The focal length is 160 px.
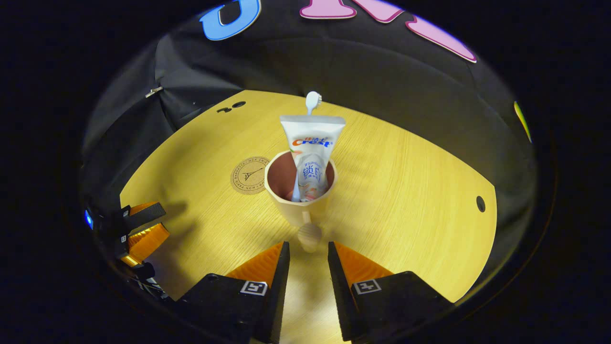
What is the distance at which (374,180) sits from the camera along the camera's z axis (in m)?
0.248

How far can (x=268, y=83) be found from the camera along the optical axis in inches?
18.04

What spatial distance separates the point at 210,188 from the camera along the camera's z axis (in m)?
0.263

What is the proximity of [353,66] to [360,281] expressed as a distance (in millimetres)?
400

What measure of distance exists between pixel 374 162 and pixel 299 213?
19.8 centimetres

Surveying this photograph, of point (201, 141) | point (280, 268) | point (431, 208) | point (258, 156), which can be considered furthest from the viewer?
point (201, 141)

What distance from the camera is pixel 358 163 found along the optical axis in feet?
0.899

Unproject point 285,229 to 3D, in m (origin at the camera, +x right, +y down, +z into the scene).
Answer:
(-0.030, 0.088, 0.210)

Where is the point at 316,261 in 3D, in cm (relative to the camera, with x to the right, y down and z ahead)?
(1.4, 13.0, 17.7)

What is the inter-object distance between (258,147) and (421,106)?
0.389 m

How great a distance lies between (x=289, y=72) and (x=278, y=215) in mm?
436

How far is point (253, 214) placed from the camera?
22.7 cm

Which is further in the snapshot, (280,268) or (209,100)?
(209,100)

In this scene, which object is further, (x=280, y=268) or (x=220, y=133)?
(x=220, y=133)

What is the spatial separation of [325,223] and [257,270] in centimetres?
14.0

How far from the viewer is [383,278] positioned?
62 mm

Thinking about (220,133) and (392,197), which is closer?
(392,197)

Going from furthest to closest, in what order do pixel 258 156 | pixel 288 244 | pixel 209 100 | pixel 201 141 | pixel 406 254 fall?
pixel 209 100 → pixel 201 141 → pixel 258 156 → pixel 406 254 → pixel 288 244

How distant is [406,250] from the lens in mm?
167

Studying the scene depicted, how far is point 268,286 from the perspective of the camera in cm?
6.4

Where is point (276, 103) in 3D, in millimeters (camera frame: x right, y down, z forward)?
(-98, -273, 449)

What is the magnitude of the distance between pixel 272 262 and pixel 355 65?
0.402 meters

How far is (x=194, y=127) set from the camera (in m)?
0.431
